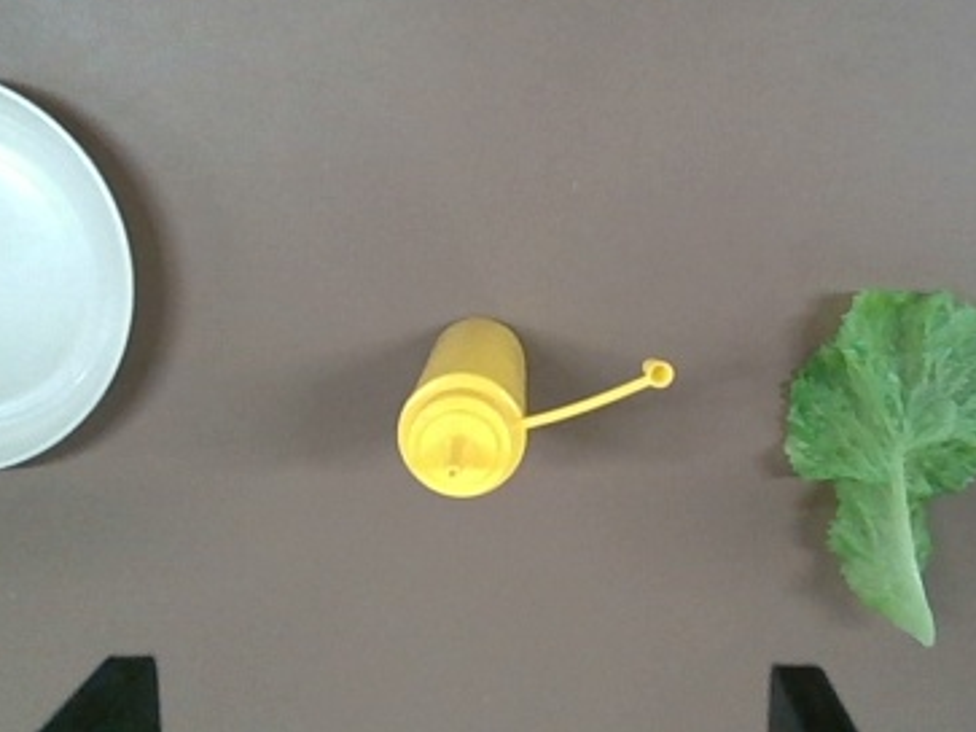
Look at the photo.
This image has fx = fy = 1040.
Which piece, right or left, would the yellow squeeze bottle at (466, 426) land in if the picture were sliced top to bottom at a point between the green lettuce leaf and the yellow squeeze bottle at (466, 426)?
left

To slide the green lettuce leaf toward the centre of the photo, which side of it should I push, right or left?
right

